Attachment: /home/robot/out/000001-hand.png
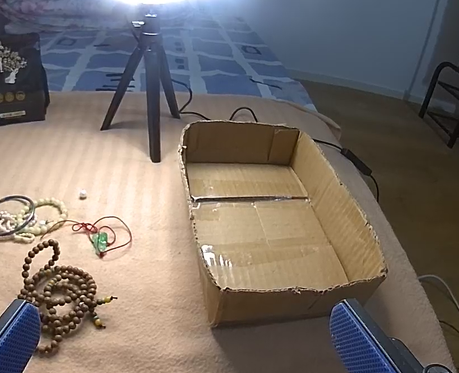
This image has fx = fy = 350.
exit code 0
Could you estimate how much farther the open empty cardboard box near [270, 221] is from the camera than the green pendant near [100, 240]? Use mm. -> around 61 millimetres
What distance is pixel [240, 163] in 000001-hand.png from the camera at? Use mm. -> around 480 millimetres
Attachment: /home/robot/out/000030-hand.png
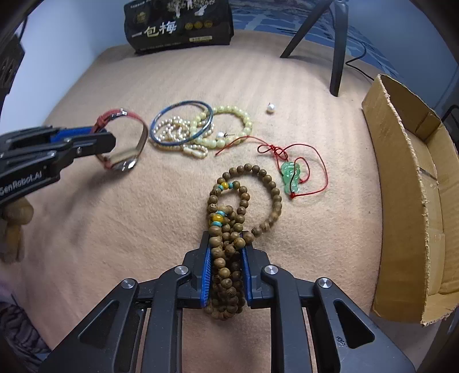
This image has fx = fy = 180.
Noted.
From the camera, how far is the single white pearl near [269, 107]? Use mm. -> around 173 millimetres
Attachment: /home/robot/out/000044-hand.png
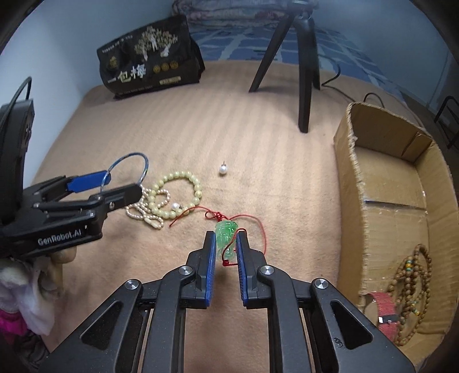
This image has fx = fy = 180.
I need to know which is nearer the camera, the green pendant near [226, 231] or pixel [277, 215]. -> the green pendant near [226, 231]
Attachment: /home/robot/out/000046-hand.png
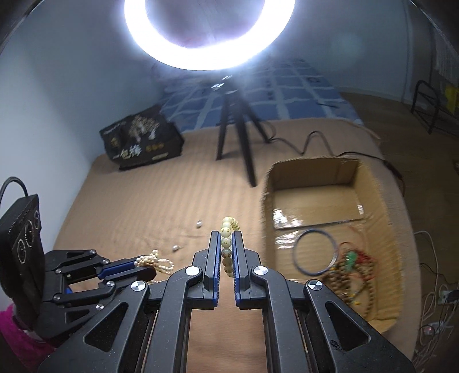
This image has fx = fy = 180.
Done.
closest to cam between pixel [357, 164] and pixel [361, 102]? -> pixel [357, 164]
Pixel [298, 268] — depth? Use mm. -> around 212 millimetres
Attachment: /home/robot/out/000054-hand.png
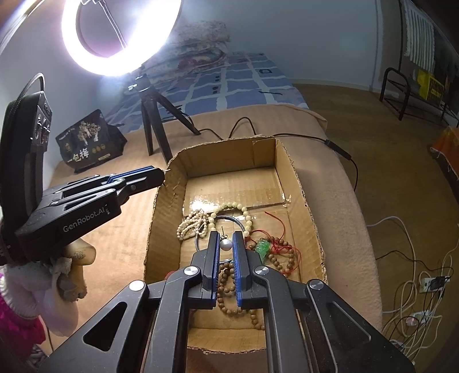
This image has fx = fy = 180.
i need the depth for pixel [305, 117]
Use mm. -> around 377 millimetres
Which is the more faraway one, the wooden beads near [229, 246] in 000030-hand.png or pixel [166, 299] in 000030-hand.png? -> the wooden beads near [229, 246] in 000030-hand.png
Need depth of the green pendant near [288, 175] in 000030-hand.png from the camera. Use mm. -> around 142 millimetres
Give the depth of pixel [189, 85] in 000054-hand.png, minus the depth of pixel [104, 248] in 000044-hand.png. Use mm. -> 551 millimetres
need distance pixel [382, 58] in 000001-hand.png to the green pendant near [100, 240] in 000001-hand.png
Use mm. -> around 1941 millimetres
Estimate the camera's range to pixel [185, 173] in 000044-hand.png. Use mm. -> around 192 millimetres
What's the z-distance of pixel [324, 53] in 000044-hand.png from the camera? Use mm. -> around 367 millimetres
